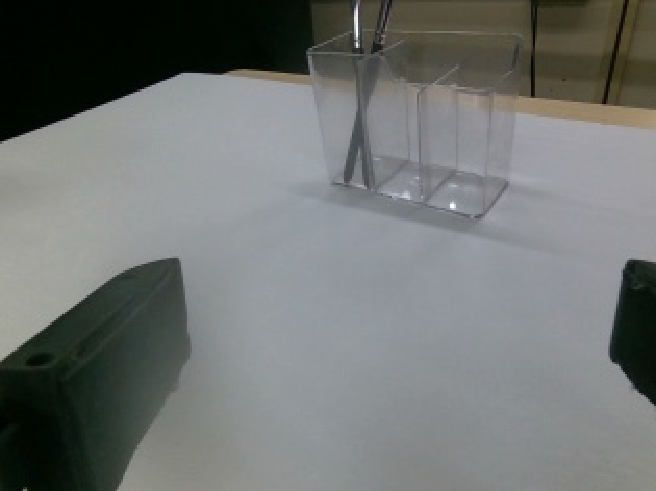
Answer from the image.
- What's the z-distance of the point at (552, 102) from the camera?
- About 47.9 cm
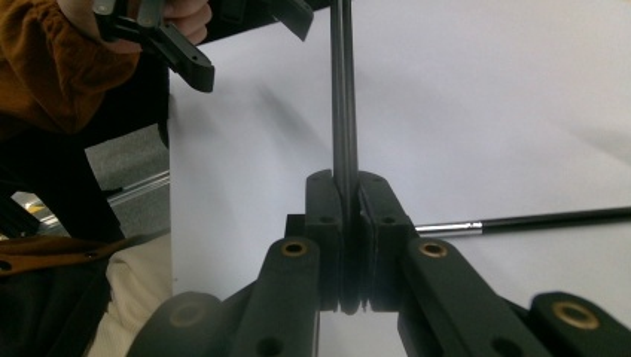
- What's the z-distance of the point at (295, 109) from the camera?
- About 31.5 cm
